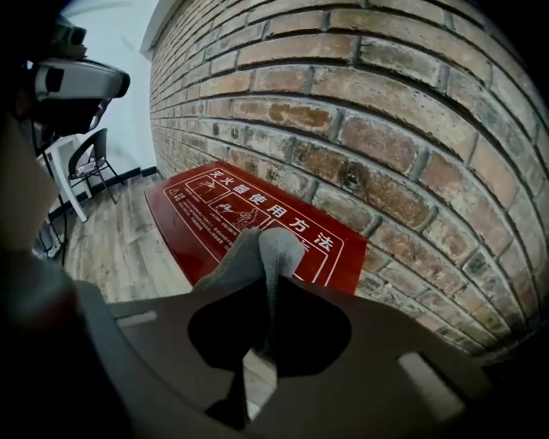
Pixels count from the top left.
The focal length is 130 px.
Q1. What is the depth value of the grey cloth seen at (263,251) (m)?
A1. 0.101 metres

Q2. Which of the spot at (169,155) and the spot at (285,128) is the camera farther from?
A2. the spot at (169,155)

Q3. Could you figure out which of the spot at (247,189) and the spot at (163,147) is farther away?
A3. the spot at (163,147)

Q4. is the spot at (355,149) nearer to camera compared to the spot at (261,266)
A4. no

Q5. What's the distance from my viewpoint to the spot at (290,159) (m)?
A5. 0.219 metres

